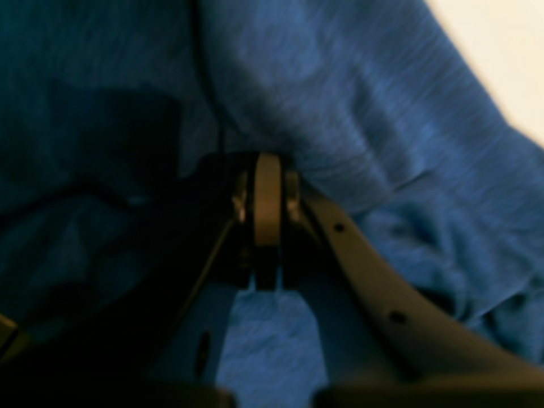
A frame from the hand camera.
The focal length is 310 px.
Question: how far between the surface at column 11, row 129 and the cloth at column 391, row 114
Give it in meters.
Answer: 0.139 meters.

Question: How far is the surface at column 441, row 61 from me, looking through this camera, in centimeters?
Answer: 11.9 centimeters.

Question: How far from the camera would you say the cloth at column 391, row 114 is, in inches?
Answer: 4.7 inches.

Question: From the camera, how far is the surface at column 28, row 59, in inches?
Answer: 4.0 inches.

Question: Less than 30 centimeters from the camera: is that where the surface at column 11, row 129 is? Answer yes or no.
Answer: Yes.

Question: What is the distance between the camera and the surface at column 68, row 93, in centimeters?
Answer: 10.8 centimeters.

